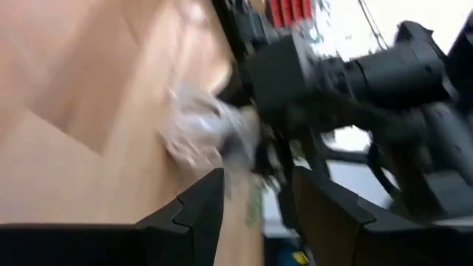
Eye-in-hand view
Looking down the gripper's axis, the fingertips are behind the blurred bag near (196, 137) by 90 millimeters.
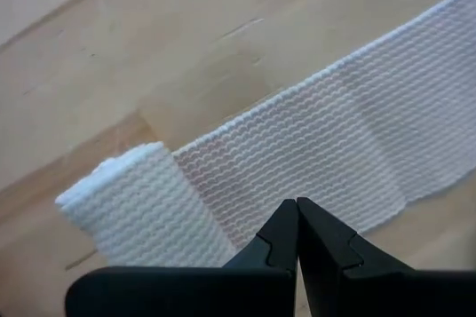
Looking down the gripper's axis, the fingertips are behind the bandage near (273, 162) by 23 millimeters.
